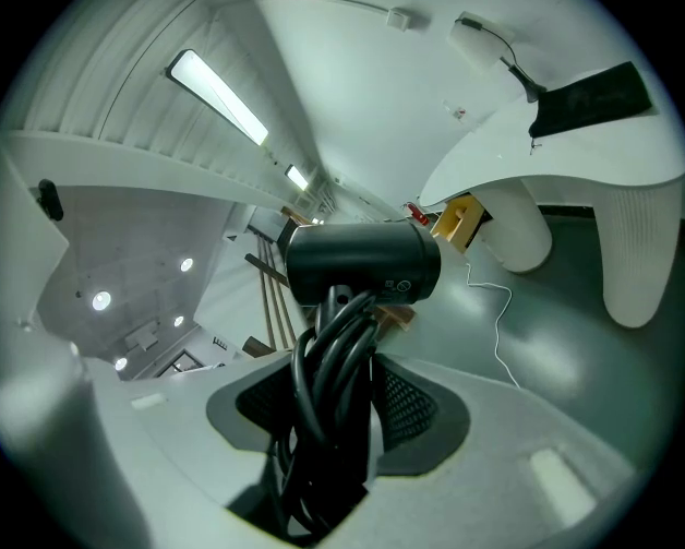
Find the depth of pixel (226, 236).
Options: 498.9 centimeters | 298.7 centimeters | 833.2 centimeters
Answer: 498.9 centimeters
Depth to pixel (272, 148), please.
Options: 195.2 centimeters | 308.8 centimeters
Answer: 195.2 centimeters
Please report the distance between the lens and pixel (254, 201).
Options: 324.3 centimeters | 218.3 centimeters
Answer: 218.3 centimeters
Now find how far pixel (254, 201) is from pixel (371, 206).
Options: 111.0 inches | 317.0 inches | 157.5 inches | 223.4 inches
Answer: 111.0 inches
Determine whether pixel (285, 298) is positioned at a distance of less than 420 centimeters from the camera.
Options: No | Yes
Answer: Yes
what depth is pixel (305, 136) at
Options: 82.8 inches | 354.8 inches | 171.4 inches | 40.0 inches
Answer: 82.8 inches
